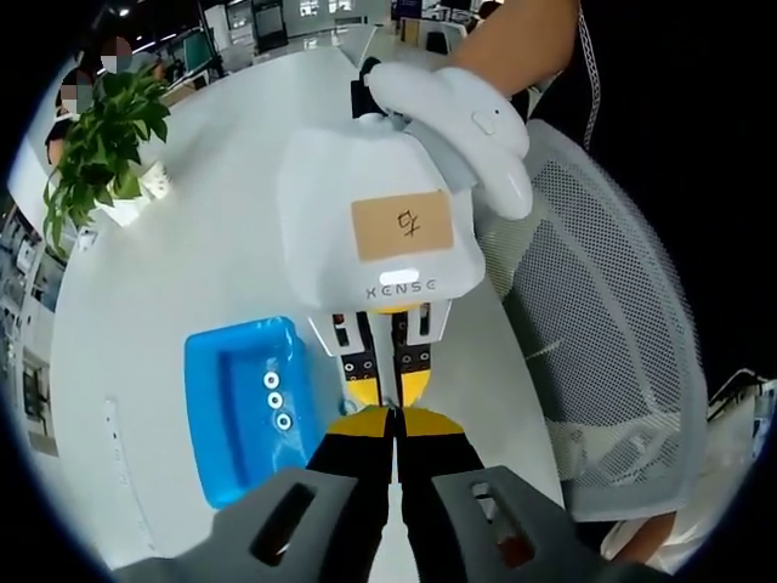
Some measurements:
Determine the physical width of the tan sticker at (406, 224).
Answer: 1.5 centimeters
What's the distance from my viewpoint to the blue container?
Answer: 19.6 centimeters
Camera distance of the tan sticker at (406, 224)?
Answer: 6.5 centimeters
How far is the tan sticker at (406, 224) located from the blue container at (249, 431)?
Answer: 25.1 centimeters
